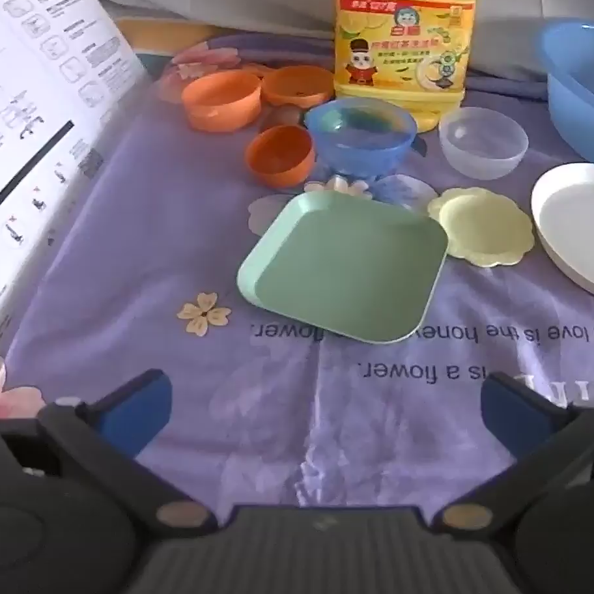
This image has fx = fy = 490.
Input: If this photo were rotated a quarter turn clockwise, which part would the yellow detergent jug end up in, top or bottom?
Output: bottom
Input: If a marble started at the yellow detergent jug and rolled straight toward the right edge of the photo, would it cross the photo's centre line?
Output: no
